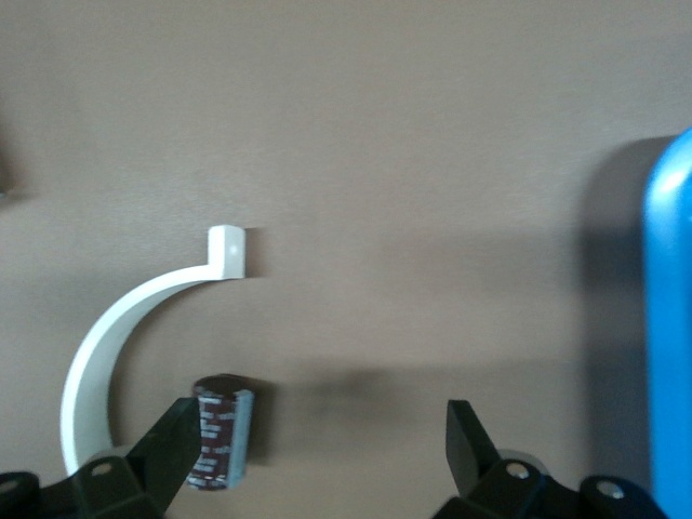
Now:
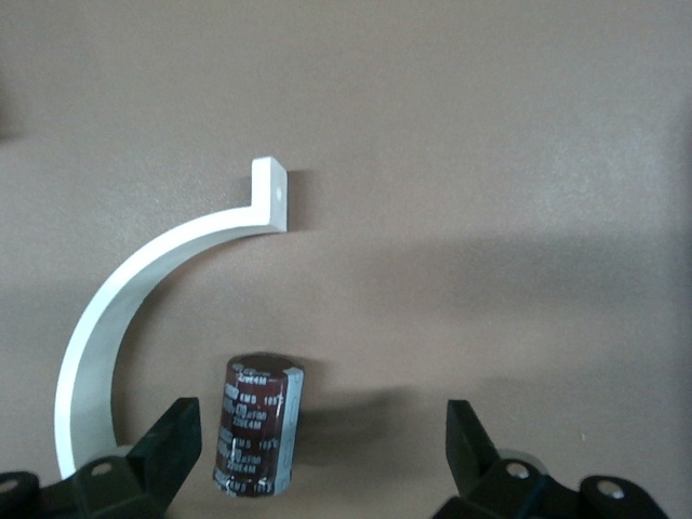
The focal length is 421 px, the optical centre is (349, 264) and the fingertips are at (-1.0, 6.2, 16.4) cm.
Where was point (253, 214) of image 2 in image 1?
[210, 271]
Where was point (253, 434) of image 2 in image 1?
[211, 442]
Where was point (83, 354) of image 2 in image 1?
[84, 371]
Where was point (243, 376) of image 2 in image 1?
[203, 398]
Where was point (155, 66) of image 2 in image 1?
[139, 142]
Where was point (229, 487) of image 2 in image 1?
[193, 482]
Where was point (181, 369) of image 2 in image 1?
[162, 385]
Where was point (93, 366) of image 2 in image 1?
[93, 380]
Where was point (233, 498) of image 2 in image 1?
[196, 491]
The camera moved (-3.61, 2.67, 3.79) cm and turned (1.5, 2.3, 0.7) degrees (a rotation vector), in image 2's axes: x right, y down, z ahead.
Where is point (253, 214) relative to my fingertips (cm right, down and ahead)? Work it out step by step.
In image 1: (210, 271)
Lens distortion: small
Without the rotation = (210, 271) rotated by (-1.5, -2.3, -0.7) degrees = (191, 284)
Parallax in y = 284 - 214 = 70 px
Pixels from centre = 284 - 264 = 20 px
Depth = (focal length * move down - pixels from centre * move ahead) / parallax = (421 * 2.67 - 20 * 3.79) / 70 = (1124.07 - 75.8) / 70 = 1048.27 / 70 = 15.0 cm
Right of the camera = (x - centre x) * depth / focal length = (253 - 349) * 15.0 / 421 = -3.4 cm
Down from the camera = (y - centre y) * depth / focal length = (214 - 264) * 15.0 / 421 = -1.8 cm
Offset = (right, down, depth) - fingertips = (-3.4, -1.8, 15.0) - (-1.0, 6.2, 16.4) = (-2.4, -8.0, -1.4) cm
Would closing now pinch that exact spot? no
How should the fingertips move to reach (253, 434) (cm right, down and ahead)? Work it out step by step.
In image 1: (211, 442)
Lens distortion: small
Without the rotation = (211, 442) rotated by (-1.5, -2.3, -0.7) degrees = (193, 460)
Parallax in x = 193 - 253 = -60 px
Pixels from centre = 193 - 349 = -156 px
Depth = (focal length * move right - pixels from centre * move ahead) / parallax = (421 * (-3.61) - (-156) * 3.79) / (-60) = (-1519.81 - (-591.24)) / (-60) = -928.57 / (-60) = 15.5 cm
Right of the camera = (x - centre x) * depth / focal length = (253 - 349) * 15.5 / 421 = -3.5 cm
Down from the camera = (y - centre y) * depth / focal length = (434 - 264) * 15.5 / 421 = 6.3 cm
Offset = (right, down, depth) - fingertips = (-3.5, 6.3, 15.5) - (-1.0, 6.2, 16.4) = (-2.5, 0.1, -0.9) cm
Would closing now pinch that exact spot? maybe
